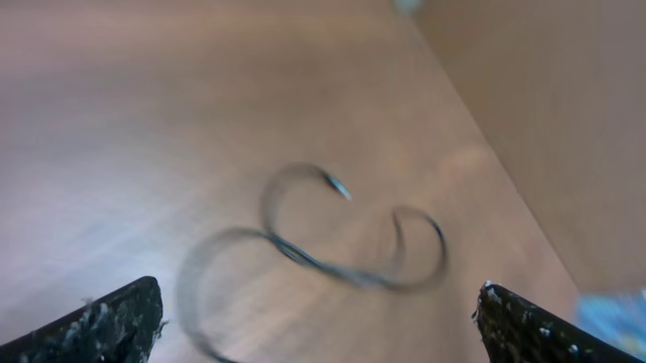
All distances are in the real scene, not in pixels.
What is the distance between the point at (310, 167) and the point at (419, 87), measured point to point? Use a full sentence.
The segment joining the point at (310, 167) and the point at (419, 87) has a length of 37.7 cm.
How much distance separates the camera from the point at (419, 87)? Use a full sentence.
The camera sees the point at (419, 87) at a depth of 69.6 cm.
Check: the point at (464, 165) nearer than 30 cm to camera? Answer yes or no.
no
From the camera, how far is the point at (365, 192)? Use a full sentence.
From the lens, the point at (365, 192) is about 49.1 cm away.
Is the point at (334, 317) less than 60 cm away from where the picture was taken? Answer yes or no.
yes
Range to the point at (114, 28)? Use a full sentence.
Judging by eye, the point at (114, 28) is 36.9 cm from the camera.
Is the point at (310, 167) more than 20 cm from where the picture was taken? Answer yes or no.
yes
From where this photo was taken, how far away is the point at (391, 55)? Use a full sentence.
The z-distance from the camera to the point at (391, 55) is 68.1 cm.
